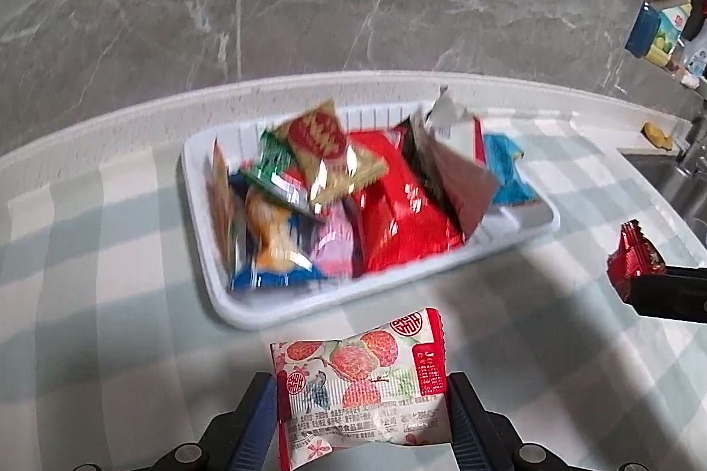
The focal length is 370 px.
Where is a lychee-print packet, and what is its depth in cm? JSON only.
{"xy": [375, 386], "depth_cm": 11.0}
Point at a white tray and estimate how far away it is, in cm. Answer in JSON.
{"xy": [248, 315], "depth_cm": 18.9}
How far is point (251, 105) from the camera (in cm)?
29.7
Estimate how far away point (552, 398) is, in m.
0.21
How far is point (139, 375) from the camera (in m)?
0.19
